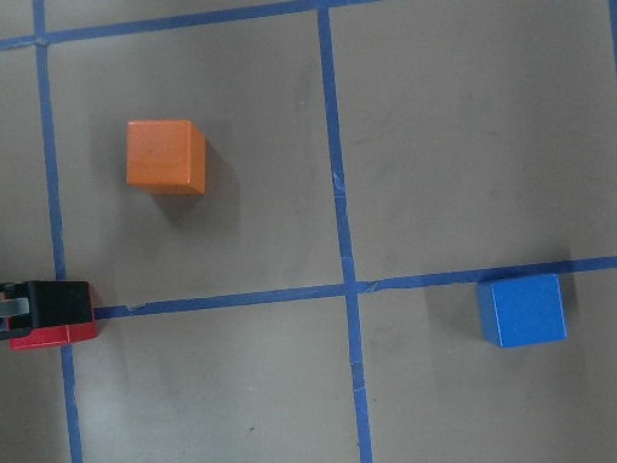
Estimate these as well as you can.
### How much is the width of the blue block?
[A] 0.4 in
[B] 1.3 in
[C] 0.7 in
[D] 2.4 in
D

### Looking at this photo, what's the depth of the blue block?
[A] 16.3 in
[B] 9.9 in
A

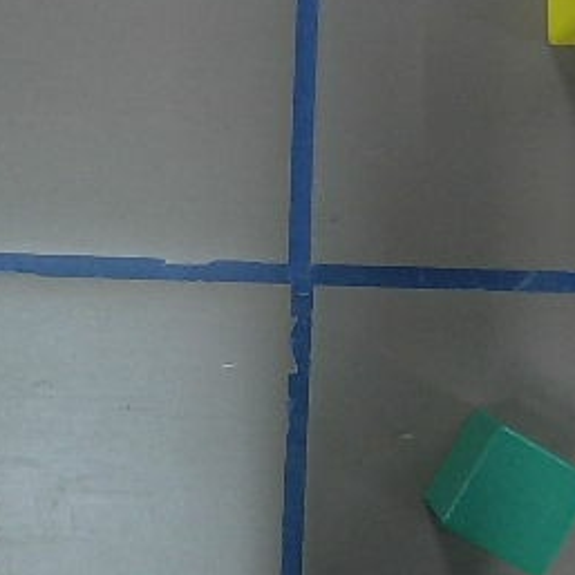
### How much is the width of the green block?
[A] 2.3 in
[B] 8.6 in
[C] 4.5 in
A

### Looking at this photo, what's the depth of the green block?
[A] 17.0 in
[B] 9.8 in
A

